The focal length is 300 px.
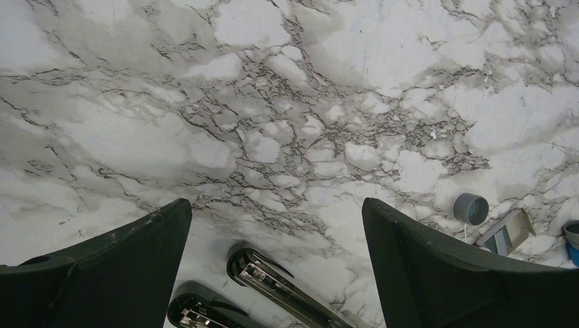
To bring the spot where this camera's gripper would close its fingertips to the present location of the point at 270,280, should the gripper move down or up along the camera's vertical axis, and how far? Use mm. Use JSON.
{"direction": "down", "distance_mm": 69}

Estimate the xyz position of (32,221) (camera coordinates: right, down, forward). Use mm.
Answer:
(-176, 37, 198)

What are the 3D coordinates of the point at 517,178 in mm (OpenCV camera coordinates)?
(264, 13, 344)

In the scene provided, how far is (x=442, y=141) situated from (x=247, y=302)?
0.803 ft

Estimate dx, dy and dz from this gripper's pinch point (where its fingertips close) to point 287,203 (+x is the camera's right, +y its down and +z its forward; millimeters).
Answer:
(3, 12, 106)

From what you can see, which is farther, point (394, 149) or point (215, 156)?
point (394, 149)

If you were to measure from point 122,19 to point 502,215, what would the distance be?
42.2 centimetres

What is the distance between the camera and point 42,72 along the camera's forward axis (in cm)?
18.8

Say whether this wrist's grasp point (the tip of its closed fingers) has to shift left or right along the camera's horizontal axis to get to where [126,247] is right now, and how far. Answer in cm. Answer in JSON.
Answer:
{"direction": "left", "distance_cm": 4.3}

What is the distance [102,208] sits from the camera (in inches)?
8.29

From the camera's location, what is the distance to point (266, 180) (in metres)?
0.246

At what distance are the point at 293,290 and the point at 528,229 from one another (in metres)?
0.300

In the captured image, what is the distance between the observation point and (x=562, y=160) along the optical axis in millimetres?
365

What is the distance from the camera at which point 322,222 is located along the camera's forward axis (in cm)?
26.9

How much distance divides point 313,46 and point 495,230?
29.0cm

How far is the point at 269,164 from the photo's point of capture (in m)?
0.245

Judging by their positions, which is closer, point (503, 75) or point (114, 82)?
point (114, 82)

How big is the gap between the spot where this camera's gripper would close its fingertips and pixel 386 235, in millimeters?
56

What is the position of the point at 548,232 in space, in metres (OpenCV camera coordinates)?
(0.330, 0.084, 0.376)

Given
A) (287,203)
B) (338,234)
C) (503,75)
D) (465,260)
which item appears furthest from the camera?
(503,75)

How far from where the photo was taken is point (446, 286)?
7.3 cm

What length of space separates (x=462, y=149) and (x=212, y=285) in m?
0.281

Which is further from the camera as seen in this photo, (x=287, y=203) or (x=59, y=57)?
(x=287, y=203)

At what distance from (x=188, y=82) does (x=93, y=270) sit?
171 millimetres

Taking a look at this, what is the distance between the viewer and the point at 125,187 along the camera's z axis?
8.39 inches

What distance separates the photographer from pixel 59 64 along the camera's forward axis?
7.50 inches

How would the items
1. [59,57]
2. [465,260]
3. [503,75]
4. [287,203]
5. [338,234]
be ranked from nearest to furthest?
[465,260] < [59,57] < [287,203] < [338,234] < [503,75]
